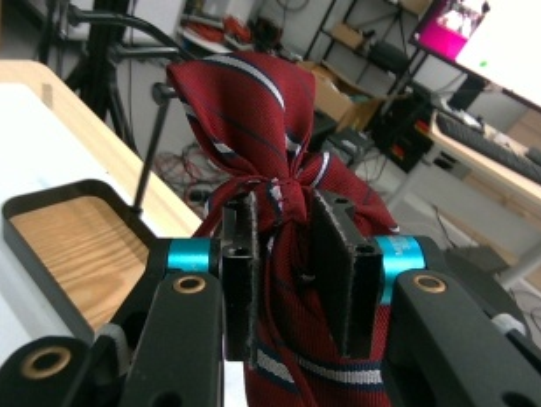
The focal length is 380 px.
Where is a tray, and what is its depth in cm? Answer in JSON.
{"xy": [79, 239], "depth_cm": 33.6}
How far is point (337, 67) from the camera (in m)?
3.12
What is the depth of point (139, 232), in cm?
36.1
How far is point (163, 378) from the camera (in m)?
0.05
